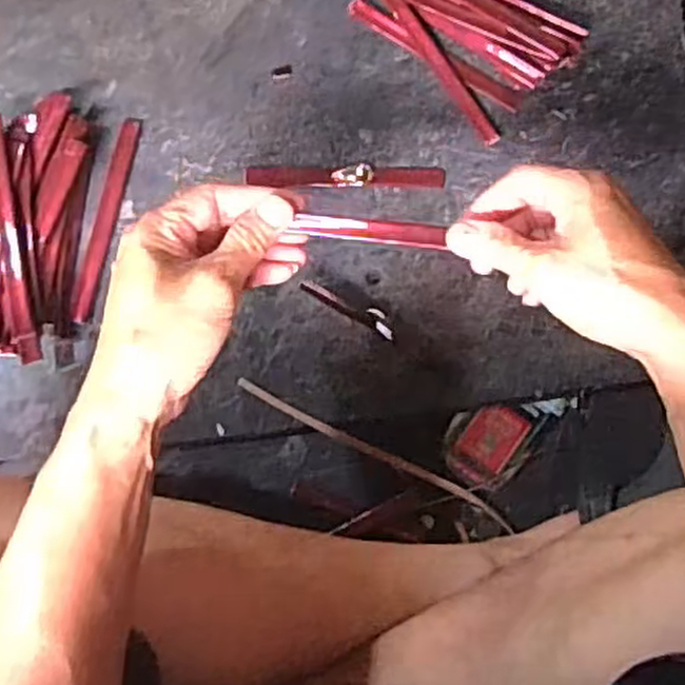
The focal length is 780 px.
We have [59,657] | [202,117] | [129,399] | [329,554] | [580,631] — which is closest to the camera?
[59,657]

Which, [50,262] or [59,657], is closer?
[59,657]

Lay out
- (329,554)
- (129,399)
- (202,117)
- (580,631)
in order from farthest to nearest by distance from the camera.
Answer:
1. (202,117)
2. (329,554)
3. (580,631)
4. (129,399)

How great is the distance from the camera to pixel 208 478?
560 millimetres

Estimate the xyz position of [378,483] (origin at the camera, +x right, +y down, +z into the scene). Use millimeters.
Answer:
(29, 101, 582)

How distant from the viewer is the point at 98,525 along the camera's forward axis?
14.41 inches

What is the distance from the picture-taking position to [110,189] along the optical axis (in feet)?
1.850

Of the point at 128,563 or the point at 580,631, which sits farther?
the point at 580,631

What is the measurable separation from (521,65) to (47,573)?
0.436m

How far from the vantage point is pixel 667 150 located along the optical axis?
0.539 metres

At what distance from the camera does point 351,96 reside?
0.565 m

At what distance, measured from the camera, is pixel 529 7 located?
540mm

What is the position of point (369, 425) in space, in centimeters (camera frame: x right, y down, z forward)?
(2.1, 5.7, 56.3)

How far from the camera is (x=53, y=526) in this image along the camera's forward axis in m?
0.361

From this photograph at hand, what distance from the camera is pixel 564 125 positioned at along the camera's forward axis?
0.547 metres

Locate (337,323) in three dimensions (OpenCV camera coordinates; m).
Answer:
(-0.001, -0.015, 0.554)

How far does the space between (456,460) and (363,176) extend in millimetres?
219

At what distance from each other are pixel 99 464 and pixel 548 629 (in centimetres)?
25.5

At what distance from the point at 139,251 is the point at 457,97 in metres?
0.274

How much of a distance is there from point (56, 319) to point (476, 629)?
13.38 inches

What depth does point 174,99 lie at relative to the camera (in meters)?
0.568

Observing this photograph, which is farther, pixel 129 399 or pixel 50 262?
pixel 50 262

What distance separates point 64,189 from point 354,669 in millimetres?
365
